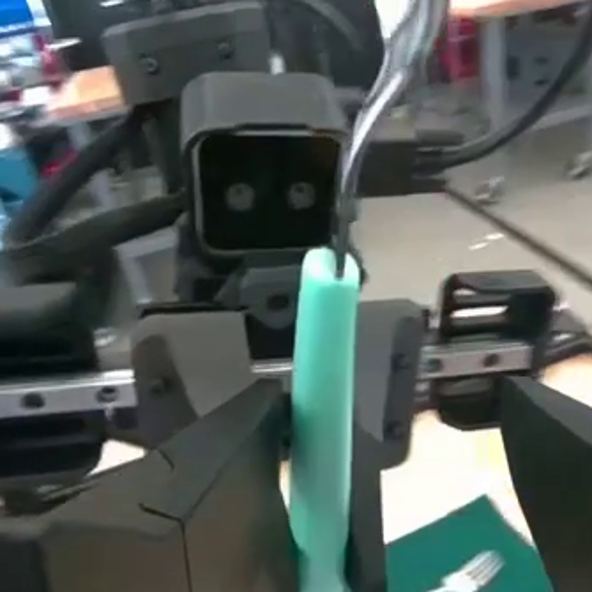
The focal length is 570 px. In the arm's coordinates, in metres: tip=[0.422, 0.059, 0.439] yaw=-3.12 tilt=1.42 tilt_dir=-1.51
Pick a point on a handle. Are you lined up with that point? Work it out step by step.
Handle: at (326, 421)
Going straight down, the gripper lands at: (392, 399)
Gap right in the image ≈ -0.012 m
Gap up in the image ≈ -0.008 m
Image right, in the arm's axes = (cos(yaw), sin(yaw)) = (cos(-3.12), sin(-3.12)) = (-1.000, -0.022)
Image up, in the arm's axes = (-sin(yaw), cos(yaw)) = (0.022, -1.000)
Move = gap right * image right + gap up * image up = -0.012 * (-1.000, -0.022) + (-0.008) * (0.022, -1.000) = (0.012, 0.008) m
Goal = tip + move = (0.422, 0.059) + (0.012, 0.008) = (0.434, 0.067) m
Length of the move = sqrt(0.012^2 + 0.008^2) = 0.014 m
Lined up (within 0.02 m)? 0.014 < 0.02, so yes
